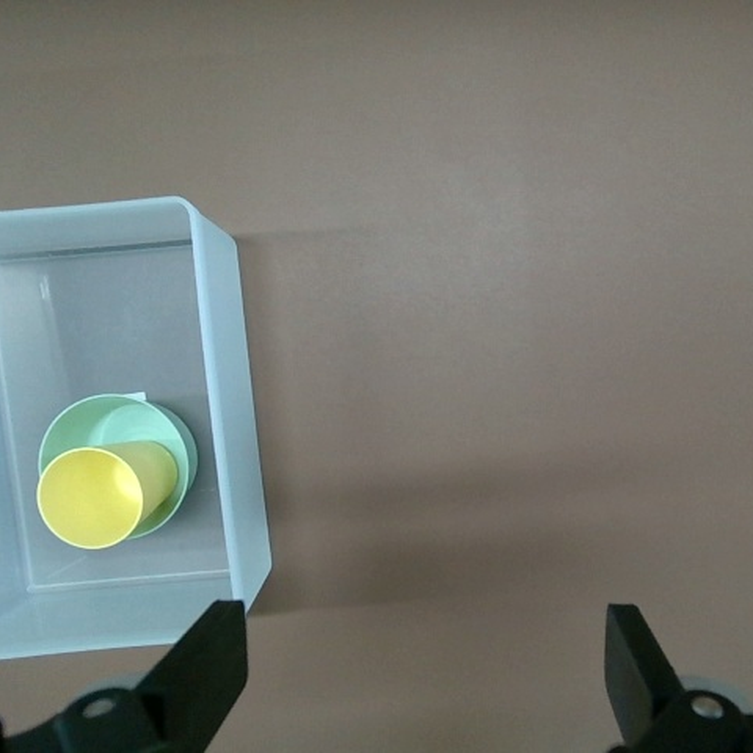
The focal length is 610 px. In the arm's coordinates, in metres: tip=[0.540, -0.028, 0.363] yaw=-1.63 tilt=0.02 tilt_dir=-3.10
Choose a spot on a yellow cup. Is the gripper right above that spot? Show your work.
Yellow cup: at (98, 493)
Where the gripper would land: (455, 410)
Gap right in the picture ≈ -0.270 m
Gap up in the picture ≈ -0.045 m
Picture right, in the arm's axes = (cos(yaw), sin(yaw)) = (cos(-1.63), sin(-1.63)) = (-0.059, -0.998)
Picture up, in the arm's axes = (-sin(yaw), cos(yaw)) = (0.998, -0.059)
Move = gap right · picture right + gap up · picture up = -0.270 · (-0.059, -0.998) + (-0.045) · (0.998, -0.059) = (-0.029, 0.272) m
Target = tip + move = (0.540, -0.028) + (-0.029, 0.272) = (0.511, 0.244) m
Distance to move = √((-0.029)² + 0.272²) = 0.274 m
Lined up (within 0.02 m)? 0.274 ≥ 0.02, so no
